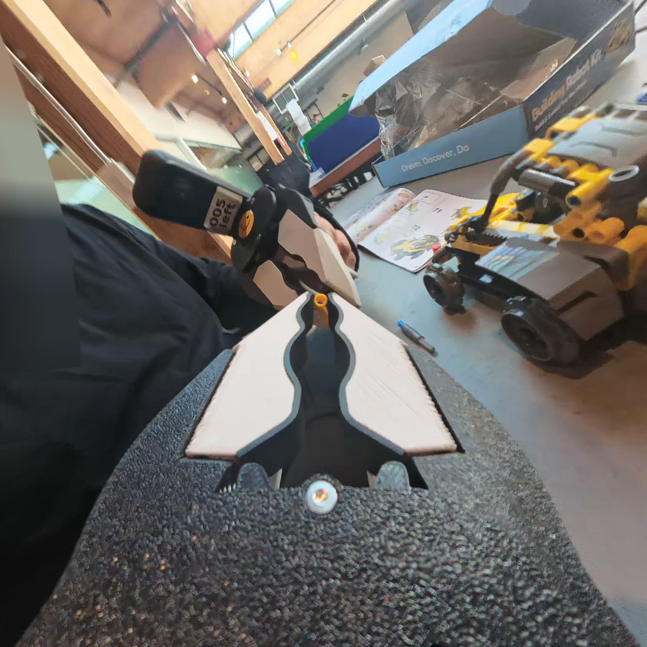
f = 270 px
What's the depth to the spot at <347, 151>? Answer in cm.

88.0 centimetres

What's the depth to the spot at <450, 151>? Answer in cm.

43.1 centimetres

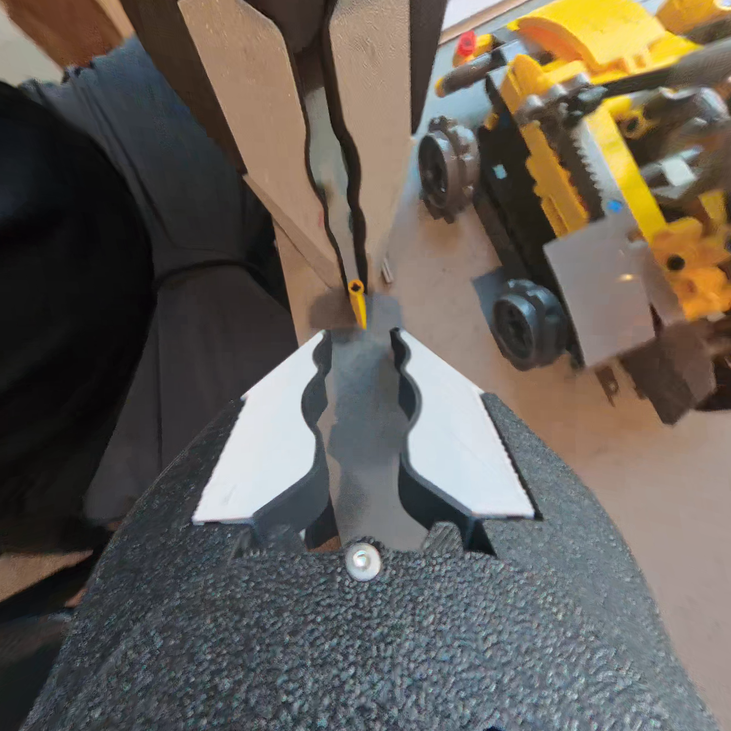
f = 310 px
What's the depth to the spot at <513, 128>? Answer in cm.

12.5 centimetres

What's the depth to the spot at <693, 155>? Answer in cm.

10.9 centimetres

